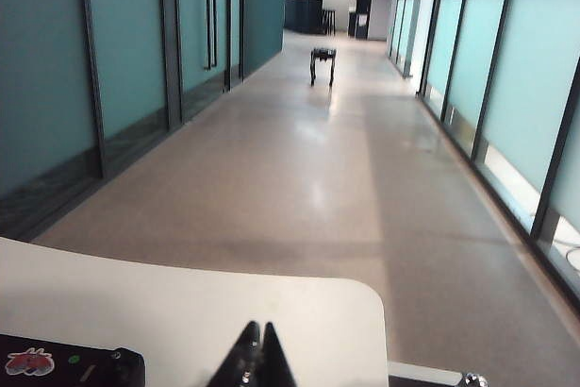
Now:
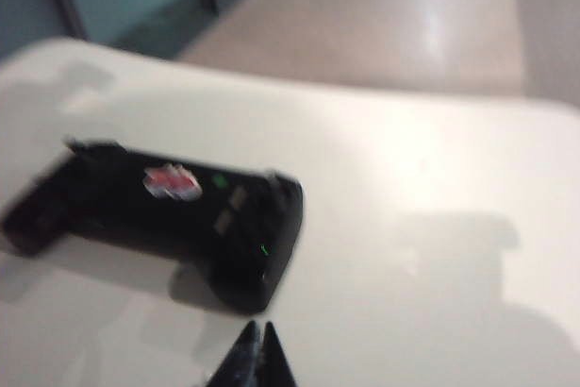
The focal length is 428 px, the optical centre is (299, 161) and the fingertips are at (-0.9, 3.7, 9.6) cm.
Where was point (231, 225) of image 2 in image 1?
out of view
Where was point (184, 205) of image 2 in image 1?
[40, 385]
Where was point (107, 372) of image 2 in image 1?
out of view
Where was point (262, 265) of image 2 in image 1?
out of view
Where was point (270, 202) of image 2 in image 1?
[114, 376]
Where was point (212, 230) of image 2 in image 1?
out of view
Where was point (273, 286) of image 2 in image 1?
out of view
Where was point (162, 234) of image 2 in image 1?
out of view
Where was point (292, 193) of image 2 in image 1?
[134, 366]
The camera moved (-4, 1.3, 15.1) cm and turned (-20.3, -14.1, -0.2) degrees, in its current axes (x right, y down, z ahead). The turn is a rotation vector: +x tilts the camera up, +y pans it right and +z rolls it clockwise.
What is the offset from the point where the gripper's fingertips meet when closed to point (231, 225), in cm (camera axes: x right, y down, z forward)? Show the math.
Match in image 1: out of view, so can't triangulate
Depth by eye ≈ 30.9 cm
Right of the camera = (x - centre x) × depth / focal length = (231 - 299) × 30.9 / 428 = -4.9 cm
Down from the camera = (y - centre y) × depth / focal length = (225 - 161) × 30.9 / 428 = 4.6 cm
Offset = (right, down, depth) - fingertips = (-4.9, 4.6, 30.9) - (-0.9, 3.7, 9.6) = (-4.0, 0.9, 21.3) cm
Between the fingers? no
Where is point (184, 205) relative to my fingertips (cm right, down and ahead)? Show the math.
Match in image 1: (40, 385)
Lens distortion: small
Without the rotation = (40, 385) rotated by (20.3, 14.1, 0.2) degrees = (185, 203)
Shift in y = 203 - 205 = -2 px, too small to triangulate
Depth by eye ≈ 33.1 cm
Right of the camera = (x - centre x) × depth / focal length = (184 - 299) × 33.1 / 428 = -8.9 cm
Down from the camera = (y - centre y) × depth / focal length = (205 - 161) × 33.1 / 428 = 3.4 cm
Offset = (right, down, depth) - fingertips = (-8.9, 3.4, 33.1) - (-0.9, 3.7, 9.6) = (-8.0, -0.3, 23.5) cm
Between the fingers? no
